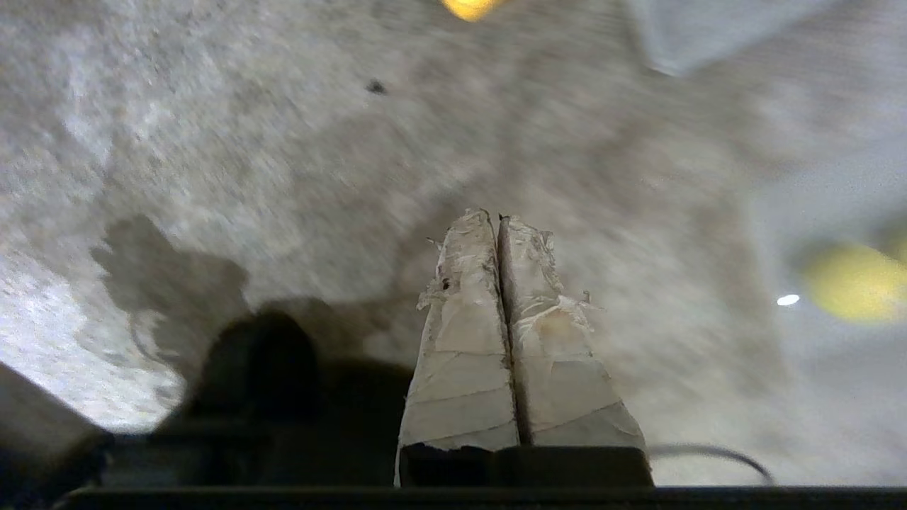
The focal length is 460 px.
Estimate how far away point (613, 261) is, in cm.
44.9
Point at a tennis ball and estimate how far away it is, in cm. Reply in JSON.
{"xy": [854, 284], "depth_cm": 38.0}
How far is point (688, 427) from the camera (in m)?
0.57
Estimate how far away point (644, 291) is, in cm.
46.5
